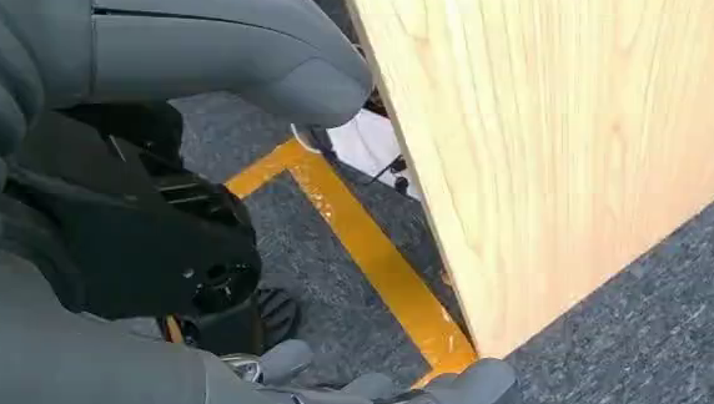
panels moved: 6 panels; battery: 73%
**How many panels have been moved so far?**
6 panels

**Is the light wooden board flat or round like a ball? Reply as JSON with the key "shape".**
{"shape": "flat"}

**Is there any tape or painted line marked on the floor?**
Yes, a yellow-orange line is marked on the floor.

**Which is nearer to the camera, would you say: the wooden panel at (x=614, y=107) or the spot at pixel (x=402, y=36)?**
the spot at pixel (x=402, y=36)

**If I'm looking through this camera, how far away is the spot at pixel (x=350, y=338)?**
728 millimeters

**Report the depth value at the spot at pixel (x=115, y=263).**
308 millimeters

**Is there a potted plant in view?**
No, there isn't.

